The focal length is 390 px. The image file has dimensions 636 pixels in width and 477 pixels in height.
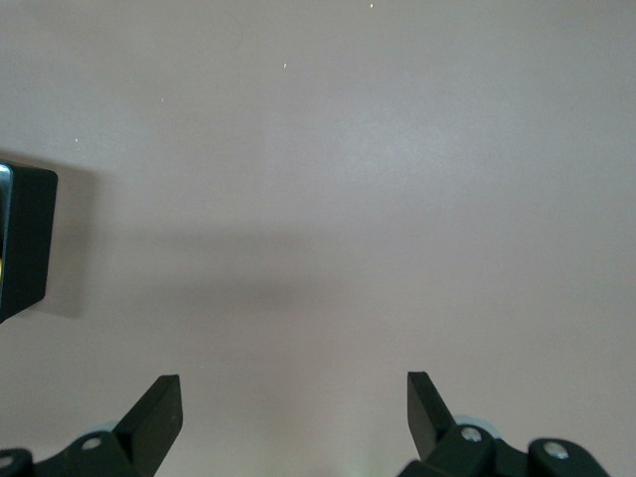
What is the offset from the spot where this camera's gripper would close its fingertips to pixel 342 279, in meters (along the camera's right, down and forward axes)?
(0.046, 0.005, 0.466)

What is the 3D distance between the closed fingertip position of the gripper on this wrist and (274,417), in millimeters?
565

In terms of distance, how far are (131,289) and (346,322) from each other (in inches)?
14.35

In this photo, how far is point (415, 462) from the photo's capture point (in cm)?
8.8

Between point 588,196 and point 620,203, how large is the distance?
5.1 centimetres

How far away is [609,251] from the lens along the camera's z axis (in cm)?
60.8

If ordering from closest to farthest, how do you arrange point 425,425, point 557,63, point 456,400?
point 425,425 < point 557,63 < point 456,400

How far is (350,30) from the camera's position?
1.899 feet

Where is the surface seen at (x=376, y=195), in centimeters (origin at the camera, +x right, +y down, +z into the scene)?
(8.8, -7.1, 61.0)

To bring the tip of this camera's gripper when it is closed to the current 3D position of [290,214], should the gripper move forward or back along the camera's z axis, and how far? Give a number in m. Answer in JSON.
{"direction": "forward", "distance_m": 0.455}

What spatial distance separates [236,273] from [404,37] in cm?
45.4

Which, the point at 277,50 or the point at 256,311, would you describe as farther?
the point at 256,311

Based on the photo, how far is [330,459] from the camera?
0.674m

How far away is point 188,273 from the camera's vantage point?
63.8 cm

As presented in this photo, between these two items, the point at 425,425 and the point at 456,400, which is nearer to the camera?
the point at 425,425

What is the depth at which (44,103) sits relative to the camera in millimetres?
608

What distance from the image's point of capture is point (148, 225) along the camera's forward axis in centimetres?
62.9

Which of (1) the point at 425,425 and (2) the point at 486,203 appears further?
(2) the point at 486,203

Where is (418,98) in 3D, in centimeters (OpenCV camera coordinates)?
(15.1, -21.7, 58.8)

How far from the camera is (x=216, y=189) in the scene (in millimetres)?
618

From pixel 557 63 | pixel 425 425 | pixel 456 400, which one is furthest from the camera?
pixel 456 400

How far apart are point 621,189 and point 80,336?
36.18 inches

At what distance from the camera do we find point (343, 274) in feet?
2.063

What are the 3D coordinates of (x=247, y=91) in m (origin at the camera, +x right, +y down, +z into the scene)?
(-0.113, -0.230, 0.596)

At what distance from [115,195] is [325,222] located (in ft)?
1.132

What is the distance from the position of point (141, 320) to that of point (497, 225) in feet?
1.997

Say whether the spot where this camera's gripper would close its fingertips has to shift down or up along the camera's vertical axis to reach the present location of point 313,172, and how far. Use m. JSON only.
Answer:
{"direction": "up", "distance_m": 0.167}
